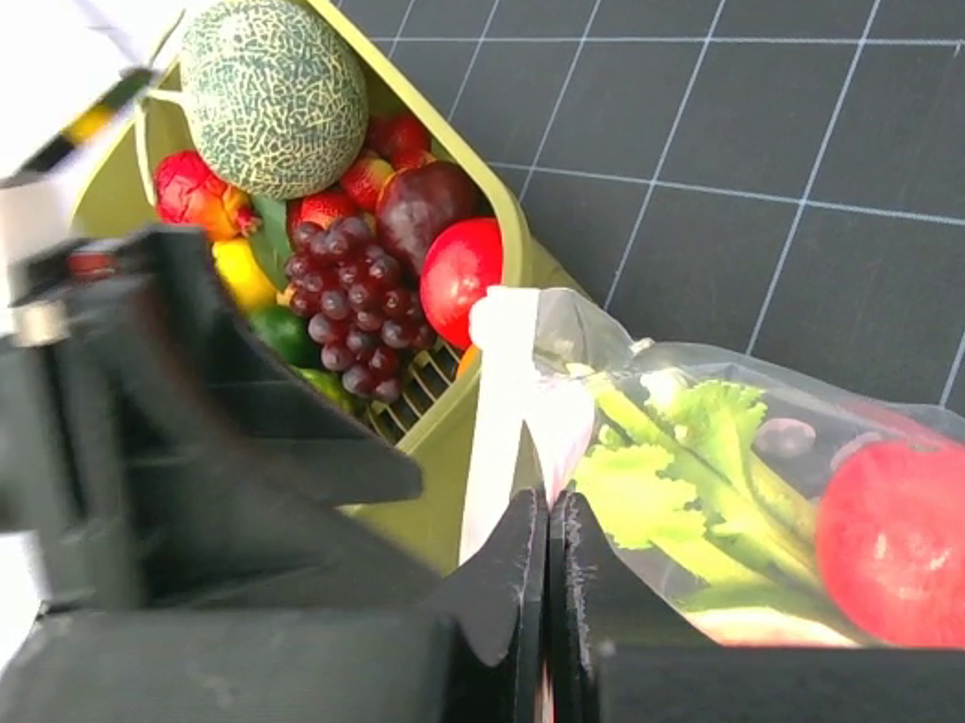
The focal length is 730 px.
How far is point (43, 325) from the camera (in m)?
0.15
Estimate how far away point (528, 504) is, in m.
0.13
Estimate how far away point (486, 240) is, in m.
0.42
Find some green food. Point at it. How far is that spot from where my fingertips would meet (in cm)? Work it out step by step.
Where the fingertips would meet: pixel (550, 508), depth: about 14.9 cm
Green food: pixel (275, 94), depth: about 41.8 cm
Forward = object depth - fingertip depth = 41.8 - 14.9 = 26.9 cm
Right of the fingertips: about -16.5 cm
Down from the fingertips: about -20.8 cm
Distance = sqrt(forward^2 + right^2 + down^2) = sqrt(26.9^2 + (-16.5)^2 + (-20.8)^2) = 37.8 cm
